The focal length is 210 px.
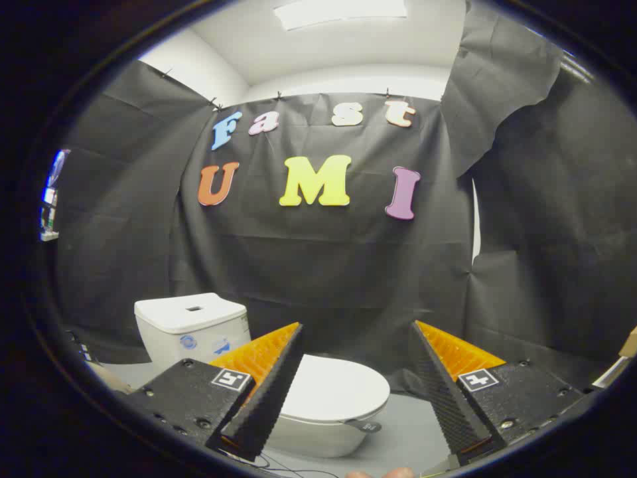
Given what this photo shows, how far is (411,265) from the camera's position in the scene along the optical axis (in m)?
1.00

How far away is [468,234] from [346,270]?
2.100ft

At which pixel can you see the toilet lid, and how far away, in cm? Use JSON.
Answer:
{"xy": [335, 392], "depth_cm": 40.5}

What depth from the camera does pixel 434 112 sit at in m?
1.00

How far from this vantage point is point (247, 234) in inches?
48.16

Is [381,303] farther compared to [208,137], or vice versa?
[208,137]

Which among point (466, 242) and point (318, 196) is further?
point (318, 196)

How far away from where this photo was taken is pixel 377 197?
1055 mm

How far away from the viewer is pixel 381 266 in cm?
104.0

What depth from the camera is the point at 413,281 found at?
3.222 feet

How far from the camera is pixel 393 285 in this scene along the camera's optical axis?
1017 mm

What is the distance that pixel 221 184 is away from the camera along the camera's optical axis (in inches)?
50.37

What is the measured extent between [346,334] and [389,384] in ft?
1.45

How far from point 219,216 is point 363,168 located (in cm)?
94.2

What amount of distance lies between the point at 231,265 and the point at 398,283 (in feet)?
3.24

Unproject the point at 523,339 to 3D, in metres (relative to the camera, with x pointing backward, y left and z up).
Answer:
(-0.361, -0.633, -0.386)

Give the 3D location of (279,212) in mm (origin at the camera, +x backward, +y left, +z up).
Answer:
(-1179, 224, 170)

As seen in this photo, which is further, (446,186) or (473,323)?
(446,186)
